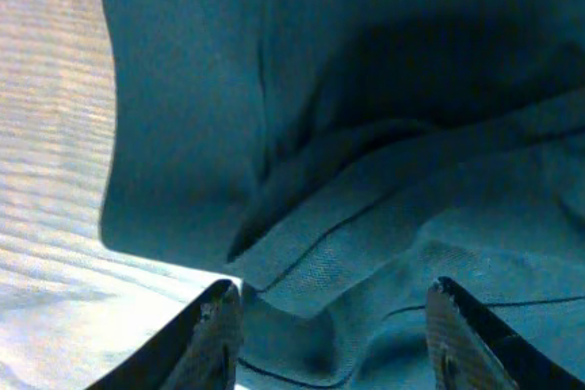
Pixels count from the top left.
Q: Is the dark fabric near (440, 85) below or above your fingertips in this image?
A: Above
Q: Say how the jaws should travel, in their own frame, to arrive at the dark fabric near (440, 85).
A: Right by 40 millimetres, then up by 21 millimetres, then forward by 85 millimetres
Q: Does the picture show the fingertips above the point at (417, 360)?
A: Yes
